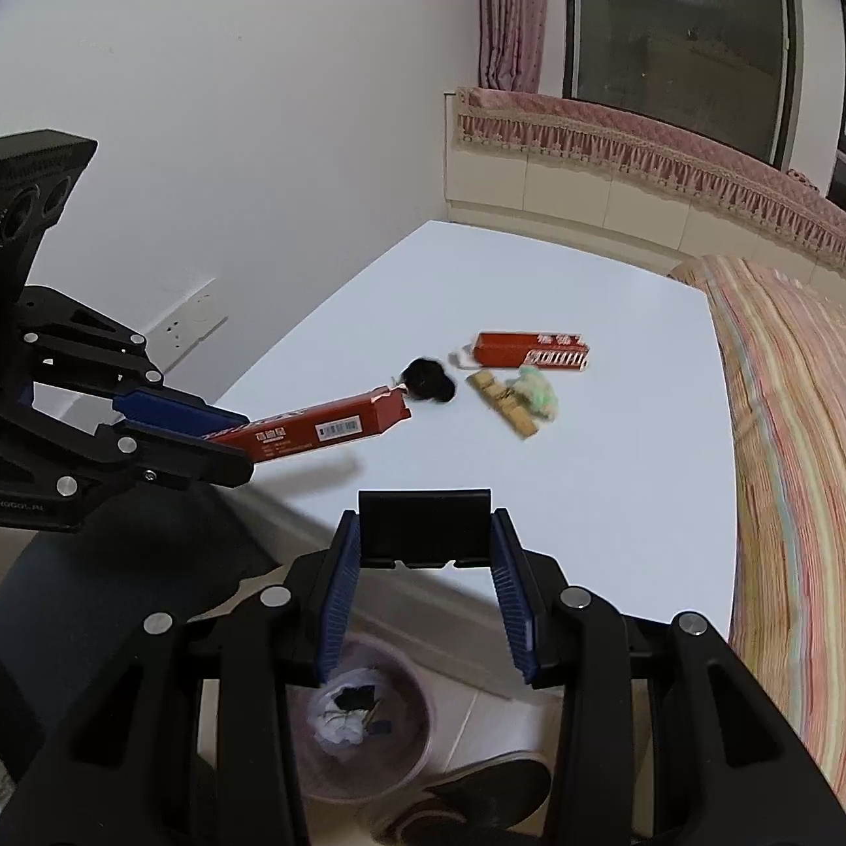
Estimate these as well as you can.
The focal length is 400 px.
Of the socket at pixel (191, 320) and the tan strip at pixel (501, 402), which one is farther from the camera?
The socket
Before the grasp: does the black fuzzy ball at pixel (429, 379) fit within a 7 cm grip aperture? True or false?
True
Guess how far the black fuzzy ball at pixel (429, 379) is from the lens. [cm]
Roughly 24.0 cm
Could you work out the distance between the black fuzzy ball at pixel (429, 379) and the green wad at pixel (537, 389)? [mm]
Roughly 66 mm
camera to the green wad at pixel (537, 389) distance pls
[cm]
Roughly 23.9 cm
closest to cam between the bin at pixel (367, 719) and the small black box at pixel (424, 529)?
The small black box
